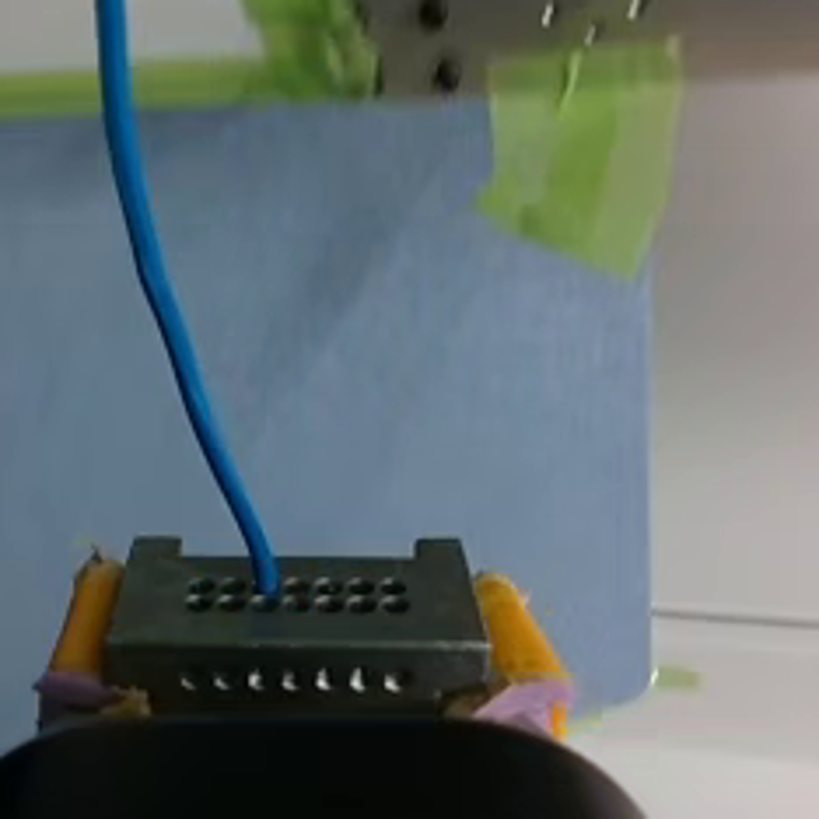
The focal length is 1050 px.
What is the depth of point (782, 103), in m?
0.589
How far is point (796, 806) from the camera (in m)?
0.965
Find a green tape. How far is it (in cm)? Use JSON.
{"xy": [586, 103], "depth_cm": 41.7}
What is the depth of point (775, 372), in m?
0.708
